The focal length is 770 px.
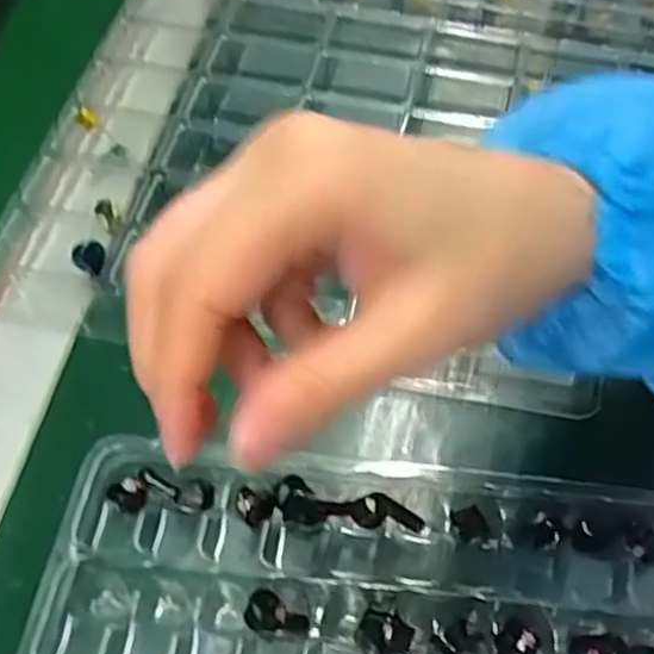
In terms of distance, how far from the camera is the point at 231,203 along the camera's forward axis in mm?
190

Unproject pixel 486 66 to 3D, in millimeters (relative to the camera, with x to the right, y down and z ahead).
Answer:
(104, -154, 521)

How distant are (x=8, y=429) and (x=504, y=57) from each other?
1.183 feet

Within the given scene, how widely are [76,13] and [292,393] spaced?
23.96 inches

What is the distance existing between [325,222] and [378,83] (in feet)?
1.123

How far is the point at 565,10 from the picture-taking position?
512 mm

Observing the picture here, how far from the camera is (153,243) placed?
0.669 feet

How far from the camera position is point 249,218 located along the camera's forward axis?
0.185m

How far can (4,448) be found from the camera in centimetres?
37.5

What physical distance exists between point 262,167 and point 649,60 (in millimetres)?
402

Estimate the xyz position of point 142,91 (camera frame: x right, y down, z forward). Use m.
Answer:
(-0.096, -0.122, 0.496)

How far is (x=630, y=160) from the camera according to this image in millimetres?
221

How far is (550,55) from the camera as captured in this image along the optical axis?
514 millimetres

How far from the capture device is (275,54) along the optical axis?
51.5 centimetres

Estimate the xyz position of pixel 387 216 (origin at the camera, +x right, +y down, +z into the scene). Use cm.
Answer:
(1.5, -2.3, 18.7)

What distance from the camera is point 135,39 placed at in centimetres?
52.1
